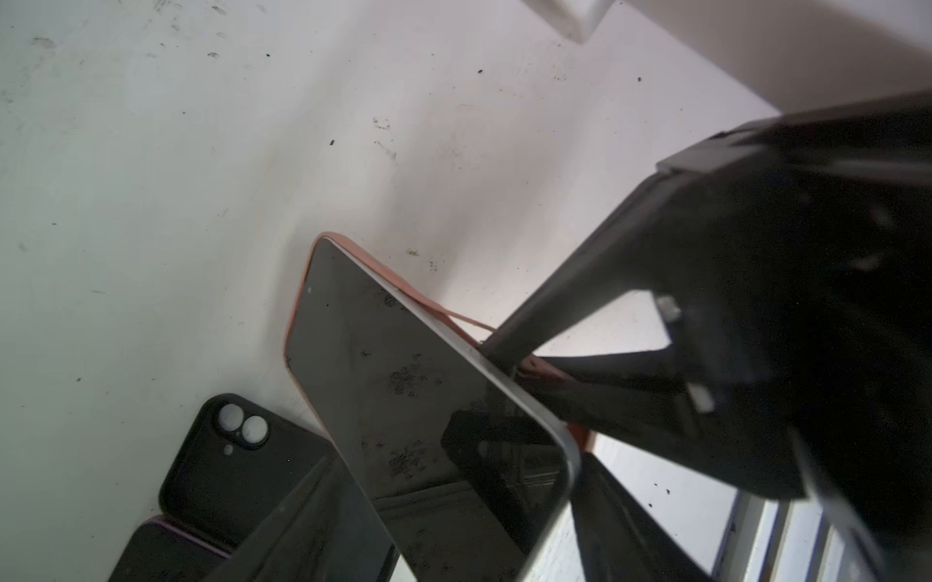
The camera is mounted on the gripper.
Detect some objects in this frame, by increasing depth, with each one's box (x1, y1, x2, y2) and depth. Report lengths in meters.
- black phone case: [109, 518, 224, 582], 0.196 m
- black phone case: [159, 393, 398, 582], 0.206 m

